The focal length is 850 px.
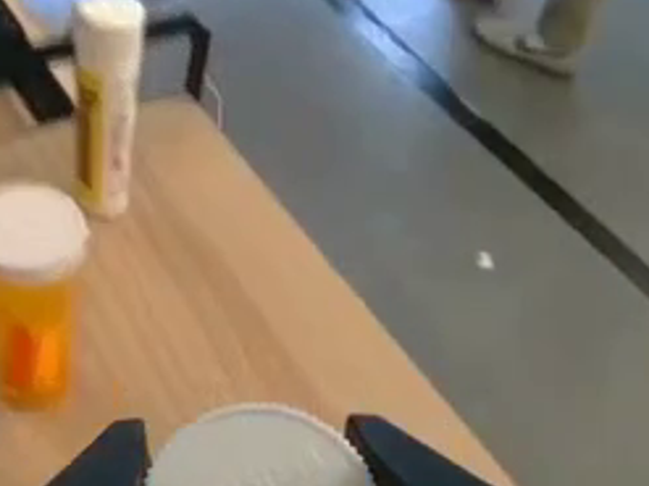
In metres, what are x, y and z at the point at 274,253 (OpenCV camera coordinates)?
(-0.017, 0.004, 0.277)

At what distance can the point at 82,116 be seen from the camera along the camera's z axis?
246 millimetres

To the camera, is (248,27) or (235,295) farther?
(248,27)

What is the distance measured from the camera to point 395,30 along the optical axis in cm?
230.6

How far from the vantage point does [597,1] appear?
7.378 ft

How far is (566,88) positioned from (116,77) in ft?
7.104

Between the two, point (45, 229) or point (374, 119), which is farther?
point (374, 119)

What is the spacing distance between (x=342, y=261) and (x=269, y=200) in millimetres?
1414

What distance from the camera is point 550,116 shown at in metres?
2.183

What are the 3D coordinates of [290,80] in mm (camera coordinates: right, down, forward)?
(-89, -381, 2065)

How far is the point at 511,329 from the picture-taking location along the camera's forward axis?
1.678 m

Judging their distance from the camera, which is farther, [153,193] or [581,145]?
[581,145]

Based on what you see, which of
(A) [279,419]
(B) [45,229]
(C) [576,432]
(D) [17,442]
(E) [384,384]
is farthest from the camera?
(C) [576,432]

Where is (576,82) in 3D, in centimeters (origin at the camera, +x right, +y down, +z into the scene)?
(61.1, -39.3, 230.5)

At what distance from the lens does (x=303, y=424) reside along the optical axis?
0.092 meters

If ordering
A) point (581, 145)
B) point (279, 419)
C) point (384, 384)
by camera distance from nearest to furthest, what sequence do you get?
1. point (279, 419)
2. point (384, 384)
3. point (581, 145)

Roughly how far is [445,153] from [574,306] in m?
0.456

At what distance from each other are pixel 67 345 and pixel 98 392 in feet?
0.068

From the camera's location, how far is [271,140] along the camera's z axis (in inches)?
74.89

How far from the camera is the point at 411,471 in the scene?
0.294 feet

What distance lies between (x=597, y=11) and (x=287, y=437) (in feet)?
7.683

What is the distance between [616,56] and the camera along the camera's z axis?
243.2 centimetres

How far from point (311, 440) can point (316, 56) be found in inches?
83.31
